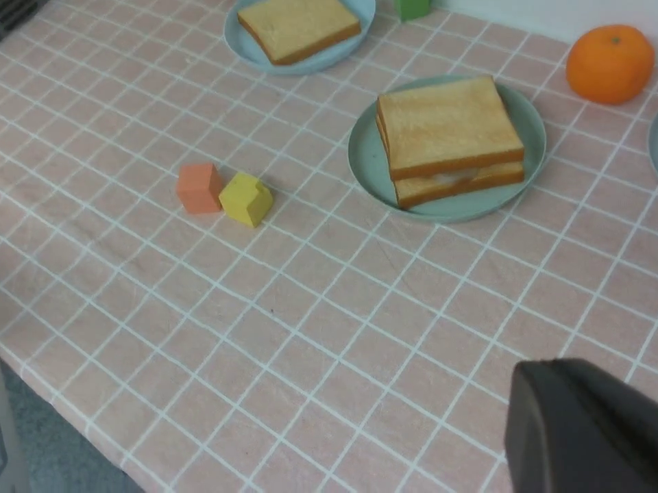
Could you check which is nearer to the camera, pixel (555, 33) or pixel (274, 456)? Answer in a sentence.
Out of pixel (555, 33) and pixel (274, 456), closest to the camera is pixel (274, 456).
Which one is farther, camera-wise: pixel (262, 243) or pixel (547, 346)? Answer in a sentence.
Of pixel (262, 243) and pixel (547, 346), the one farther from the camera is pixel (262, 243).
Find the distance between pixel (47, 187) and the camera. Measure in cm. Answer in a sentence.
The distance between the lens and pixel (47, 187) is 68.7 centimeters.
Taking depth into account, what's the distance between pixel (555, 33) and pixel (611, 27)? Measure in cm. Answer in a sentence.
Measured point to point, pixel (555, 33) and pixel (611, 27) are 9.1 centimeters apart.
Depth reading at pixel (136, 309)? Measure in cm. Answer in a sentence.
Pixel (136, 309) is at a depth of 57.5 centimeters.
Could you estimate how far pixel (611, 27) is from the camera? Measure in cm. Answer in a sentence.
Pixel (611, 27) sits 60.8 centimeters from the camera.
how far pixel (262, 243) from pixel (136, 309)
Measure in cm. Answer in a sentence.
Measured point to point, pixel (262, 243) and pixel (136, 309) are 13.3 centimeters apart.
